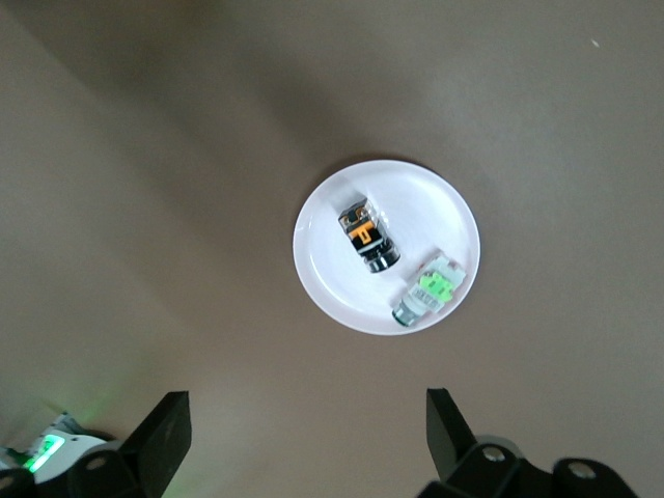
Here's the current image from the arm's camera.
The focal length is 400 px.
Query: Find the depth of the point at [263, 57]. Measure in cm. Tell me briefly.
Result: 37.0cm from the camera.
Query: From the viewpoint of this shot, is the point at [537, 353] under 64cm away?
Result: Yes.
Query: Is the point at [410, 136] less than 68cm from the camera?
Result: Yes.
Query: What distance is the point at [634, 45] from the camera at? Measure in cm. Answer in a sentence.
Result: It's about 31.7cm away.
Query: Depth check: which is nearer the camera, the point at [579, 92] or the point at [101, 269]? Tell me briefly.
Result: the point at [579, 92]
